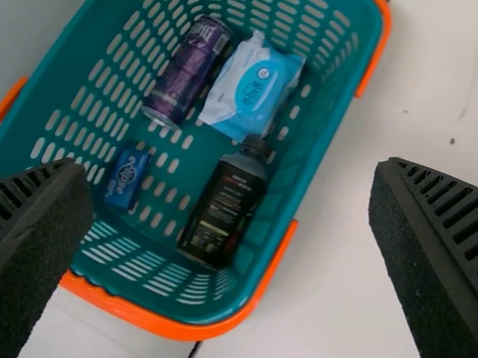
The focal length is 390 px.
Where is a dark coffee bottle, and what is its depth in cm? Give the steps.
Location: (225, 214)
Endpoints: (199, 261), (260, 139)
Size in the image = sqrt((260 - 199)^2 + (261 - 139)^2) = 136 px
Actual size: about 16.1 cm
Distance from the camera = focal length * actual size / size in the image = 390 * 16.1 / 136 = 46.2 cm
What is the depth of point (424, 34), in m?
0.431
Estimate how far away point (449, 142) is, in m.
0.403
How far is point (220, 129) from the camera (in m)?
0.516
